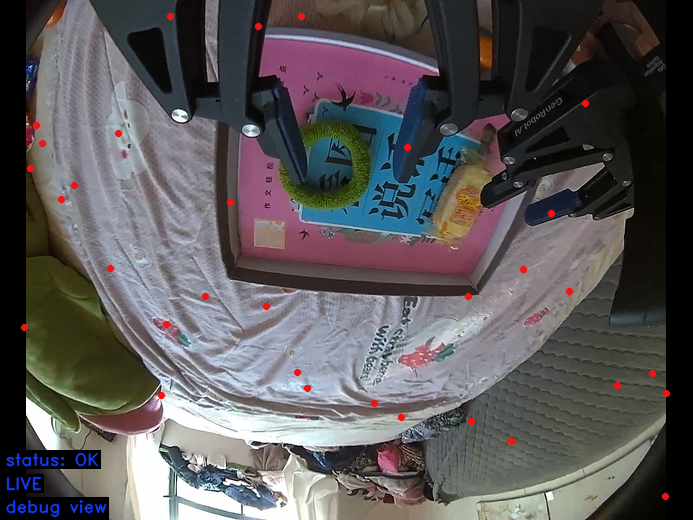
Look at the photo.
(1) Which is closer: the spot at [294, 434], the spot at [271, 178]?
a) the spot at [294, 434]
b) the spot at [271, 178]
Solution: b
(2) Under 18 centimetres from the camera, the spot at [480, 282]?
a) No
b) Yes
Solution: a
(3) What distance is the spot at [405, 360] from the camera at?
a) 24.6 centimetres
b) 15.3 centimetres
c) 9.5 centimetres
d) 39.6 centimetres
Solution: d
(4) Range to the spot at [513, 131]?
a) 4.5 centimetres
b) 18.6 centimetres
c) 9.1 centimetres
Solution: c
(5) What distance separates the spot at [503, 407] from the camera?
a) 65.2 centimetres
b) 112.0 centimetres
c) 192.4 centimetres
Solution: a
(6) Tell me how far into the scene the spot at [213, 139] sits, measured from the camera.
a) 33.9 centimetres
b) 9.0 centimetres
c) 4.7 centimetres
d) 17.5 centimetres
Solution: d
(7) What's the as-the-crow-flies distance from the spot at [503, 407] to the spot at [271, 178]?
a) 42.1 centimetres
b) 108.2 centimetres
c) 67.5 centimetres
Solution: b
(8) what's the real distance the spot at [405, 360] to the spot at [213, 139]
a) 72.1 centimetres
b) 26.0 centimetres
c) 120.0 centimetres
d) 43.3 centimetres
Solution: d
